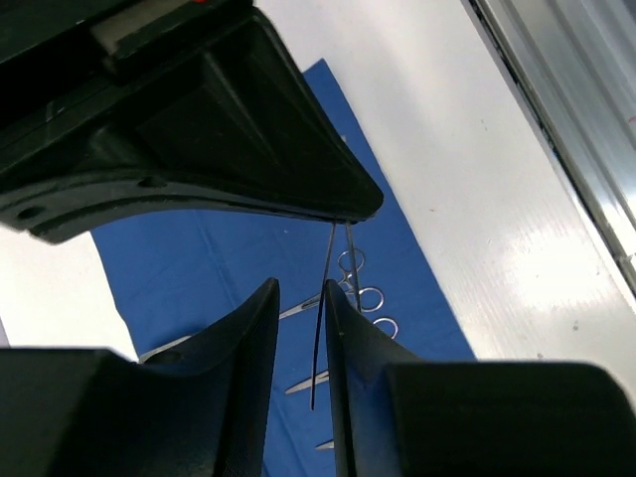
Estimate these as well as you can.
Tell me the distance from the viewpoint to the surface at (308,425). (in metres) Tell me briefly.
Looking through the camera, the surface at (308,425) is about 0.410 m away.
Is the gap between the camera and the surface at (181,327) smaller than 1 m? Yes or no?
Yes
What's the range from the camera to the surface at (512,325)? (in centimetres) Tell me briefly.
From the viewpoint of this photo, the surface at (512,325) is 35.4 cm away.
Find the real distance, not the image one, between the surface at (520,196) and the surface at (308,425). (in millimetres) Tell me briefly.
The surface at (520,196) and the surface at (308,425) are 311 mm apart.
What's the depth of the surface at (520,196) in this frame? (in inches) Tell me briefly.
The z-distance from the camera to the surface at (520,196) is 13.8 in.
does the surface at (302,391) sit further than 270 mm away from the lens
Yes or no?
Yes
